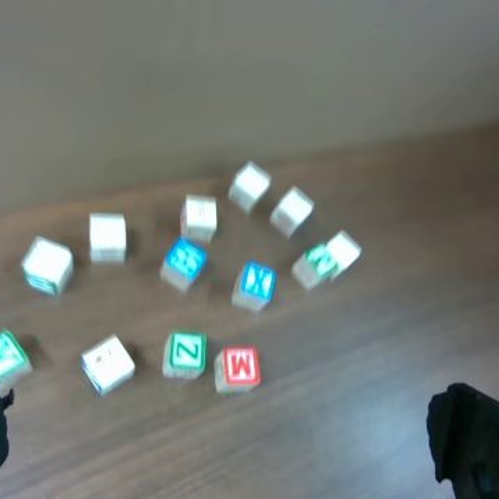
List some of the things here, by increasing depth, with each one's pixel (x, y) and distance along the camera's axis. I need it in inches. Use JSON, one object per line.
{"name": "white cube", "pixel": [107, 365], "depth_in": 13.7}
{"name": "green letter cube", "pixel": [185, 352], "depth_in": 14.5}
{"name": "white cube", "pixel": [47, 265], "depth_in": 14.7}
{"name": "white cube", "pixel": [107, 230], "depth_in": 15.9}
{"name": "blue letter cube", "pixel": [185, 262], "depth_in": 16.2}
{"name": "blue letter cube", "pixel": [255, 286], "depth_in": 16.4}
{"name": "white cube", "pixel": [198, 221], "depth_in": 17.2}
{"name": "white cube", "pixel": [294, 208], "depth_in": 18.7}
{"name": "white cube", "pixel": [251, 182], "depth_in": 18.8}

